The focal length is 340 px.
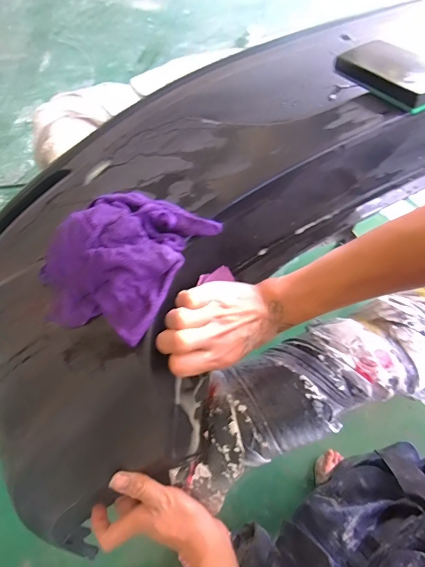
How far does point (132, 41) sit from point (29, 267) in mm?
2399

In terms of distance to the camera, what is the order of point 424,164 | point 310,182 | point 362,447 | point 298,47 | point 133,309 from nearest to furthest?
point 133,309
point 310,182
point 424,164
point 298,47
point 362,447

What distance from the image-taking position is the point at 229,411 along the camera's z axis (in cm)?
38.5

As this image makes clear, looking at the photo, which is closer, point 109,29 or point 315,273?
point 315,273

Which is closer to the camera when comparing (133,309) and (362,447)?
(133,309)

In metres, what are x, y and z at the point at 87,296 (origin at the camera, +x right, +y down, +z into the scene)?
(-0.127, 0.013, 0.348)

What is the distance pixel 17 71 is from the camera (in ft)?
7.15

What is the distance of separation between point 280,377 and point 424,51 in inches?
27.85

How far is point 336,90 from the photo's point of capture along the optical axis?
1.516 feet

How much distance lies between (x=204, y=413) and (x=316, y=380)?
0.14 meters

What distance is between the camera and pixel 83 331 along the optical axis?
0.35 metres

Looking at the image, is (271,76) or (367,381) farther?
(271,76)

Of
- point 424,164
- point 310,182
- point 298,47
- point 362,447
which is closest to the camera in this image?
point 310,182

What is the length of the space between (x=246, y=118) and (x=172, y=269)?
0.25 m

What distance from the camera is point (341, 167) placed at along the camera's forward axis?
39.6 centimetres

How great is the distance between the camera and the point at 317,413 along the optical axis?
0.39 m

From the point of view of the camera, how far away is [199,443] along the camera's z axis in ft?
1.23

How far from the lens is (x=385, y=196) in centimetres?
44.6

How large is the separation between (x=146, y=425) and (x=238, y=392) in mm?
117

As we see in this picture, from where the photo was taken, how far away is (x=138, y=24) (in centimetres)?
228.6

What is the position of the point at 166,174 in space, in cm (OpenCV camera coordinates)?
(-5.7, -13.5, 42.6)

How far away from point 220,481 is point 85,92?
2.371 feet

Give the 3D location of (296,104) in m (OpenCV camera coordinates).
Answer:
(0.112, -0.239, 0.457)
